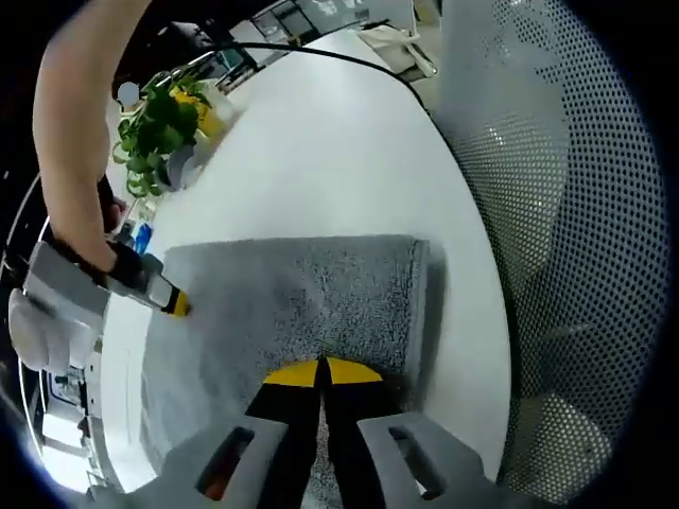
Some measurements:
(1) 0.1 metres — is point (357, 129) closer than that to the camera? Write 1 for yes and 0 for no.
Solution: 0
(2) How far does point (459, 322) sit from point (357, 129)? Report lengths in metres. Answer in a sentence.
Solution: From point (357, 129) to point (459, 322) it is 0.204 metres.
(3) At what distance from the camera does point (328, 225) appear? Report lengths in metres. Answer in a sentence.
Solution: Seen from the camera, point (328, 225) lies at a depth of 0.169 metres.
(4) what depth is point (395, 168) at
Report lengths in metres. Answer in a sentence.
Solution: In this image, the depth of point (395, 168) is roughly 0.162 metres.
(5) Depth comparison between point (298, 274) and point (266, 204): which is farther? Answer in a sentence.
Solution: Seen from the camera, of point (298, 274) and point (266, 204) the further one is point (266, 204).
